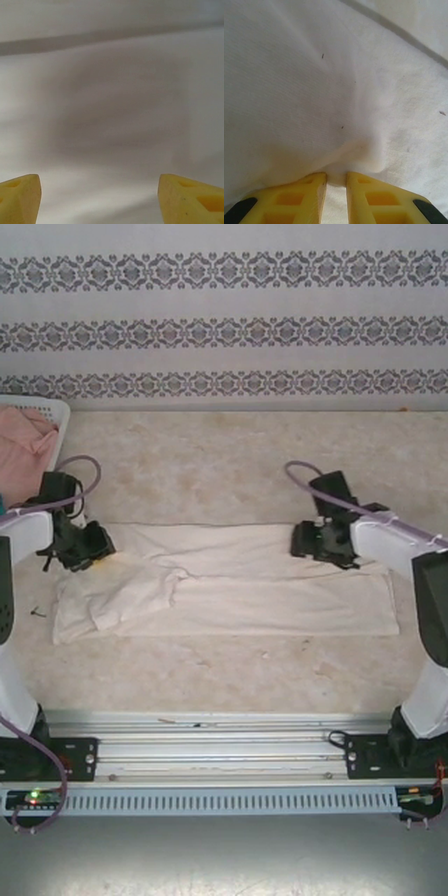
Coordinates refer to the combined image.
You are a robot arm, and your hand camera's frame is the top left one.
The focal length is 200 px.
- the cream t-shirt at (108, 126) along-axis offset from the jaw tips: 3.3 cm
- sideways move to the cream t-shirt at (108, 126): right by 0.6 cm
